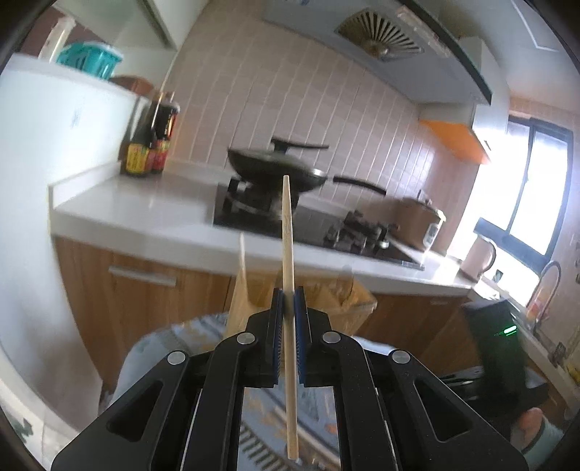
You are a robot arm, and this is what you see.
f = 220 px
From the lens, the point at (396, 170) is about 107.3 centimeters away.
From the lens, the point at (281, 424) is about 21.1 centimeters away.
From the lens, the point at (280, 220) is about 60.7 centimeters away.
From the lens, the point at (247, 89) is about 72.2 centimeters away.
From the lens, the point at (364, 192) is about 107.6 centimeters away.
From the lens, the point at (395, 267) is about 59.9 centimeters away.
